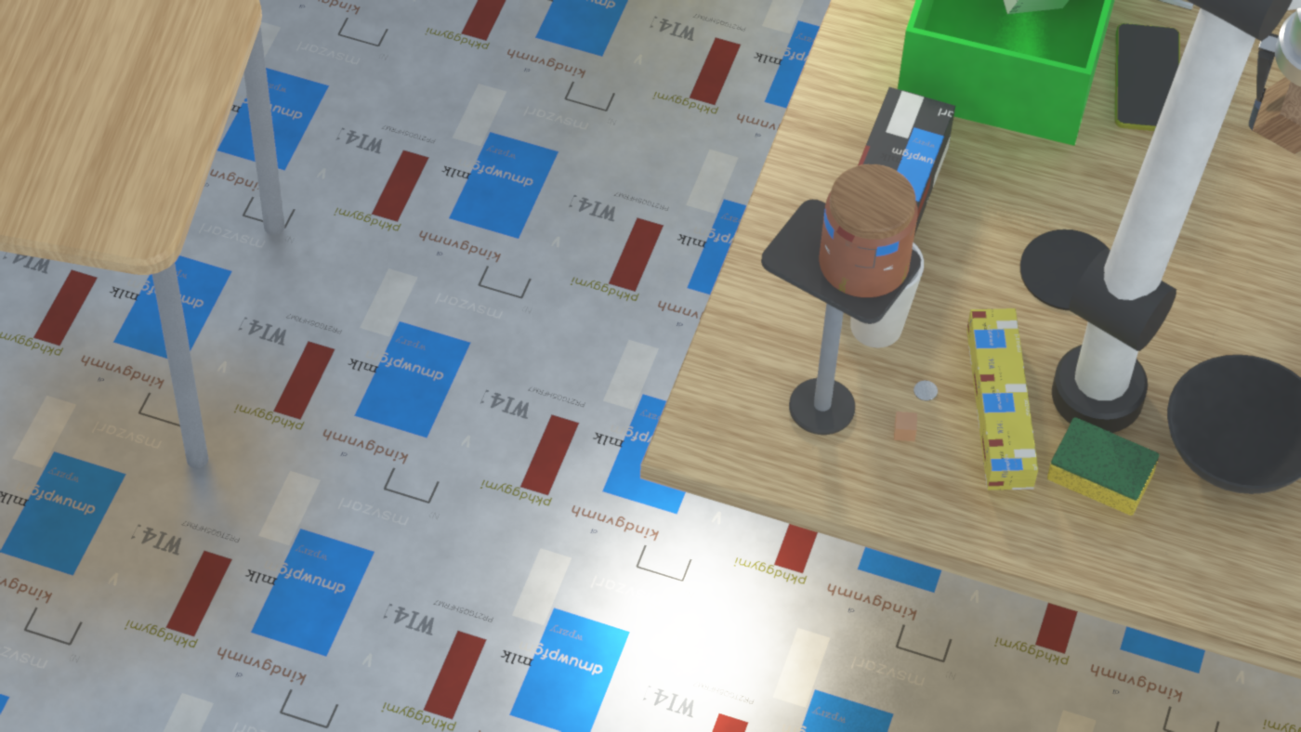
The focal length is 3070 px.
Q1. Need the closer of the phone at (1144, 73) and the surface at (469, 124) to the camera.
A1. the phone at (1144, 73)

Q2. Which one is closer to the lens, the coin at (926, 390) or the surface at (207, 725), in this image?
A2. the coin at (926, 390)

Q3. what is distance between the coin at (926, 390) and the coaster at (1057, 265)
A3. 0.7 ft

Q4. The bowl at (1239, 423) is how far from the camera?
A4. 10.2 ft

